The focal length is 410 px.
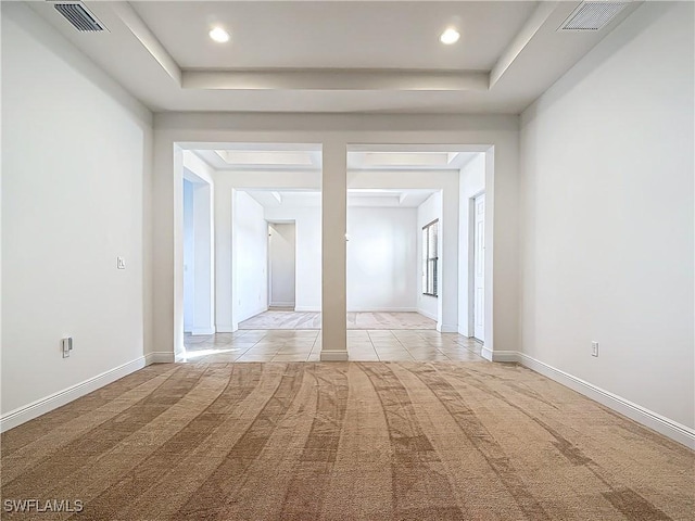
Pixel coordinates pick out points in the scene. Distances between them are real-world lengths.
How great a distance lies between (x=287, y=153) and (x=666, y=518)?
6.20m

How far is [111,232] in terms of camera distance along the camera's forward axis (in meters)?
3.72

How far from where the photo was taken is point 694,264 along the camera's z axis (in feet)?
7.47

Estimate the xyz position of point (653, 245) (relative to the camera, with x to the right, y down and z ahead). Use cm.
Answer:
(191, -9, 258)

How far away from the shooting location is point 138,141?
4.26m

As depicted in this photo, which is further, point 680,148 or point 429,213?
point 429,213

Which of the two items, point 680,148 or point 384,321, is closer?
point 680,148

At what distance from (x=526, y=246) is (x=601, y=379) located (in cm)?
168

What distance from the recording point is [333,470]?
6.58ft

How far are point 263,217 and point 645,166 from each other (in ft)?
30.3

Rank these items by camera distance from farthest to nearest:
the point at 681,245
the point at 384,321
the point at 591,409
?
the point at 384,321 > the point at 591,409 > the point at 681,245

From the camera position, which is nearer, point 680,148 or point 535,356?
point 680,148

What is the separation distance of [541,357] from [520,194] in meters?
1.78

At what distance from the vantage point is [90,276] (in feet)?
11.1

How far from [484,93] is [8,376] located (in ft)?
14.5

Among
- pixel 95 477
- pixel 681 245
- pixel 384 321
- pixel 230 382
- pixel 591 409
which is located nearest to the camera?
pixel 95 477

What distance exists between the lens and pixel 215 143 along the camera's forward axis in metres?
4.64

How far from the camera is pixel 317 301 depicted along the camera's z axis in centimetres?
1103

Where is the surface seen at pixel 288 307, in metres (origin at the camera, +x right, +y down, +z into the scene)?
(-1.70, 1.36, 11.84)

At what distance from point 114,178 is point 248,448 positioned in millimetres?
2850

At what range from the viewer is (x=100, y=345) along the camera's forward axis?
3533 millimetres

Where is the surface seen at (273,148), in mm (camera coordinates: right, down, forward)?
(-859, -1298, 4750)

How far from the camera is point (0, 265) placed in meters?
2.46
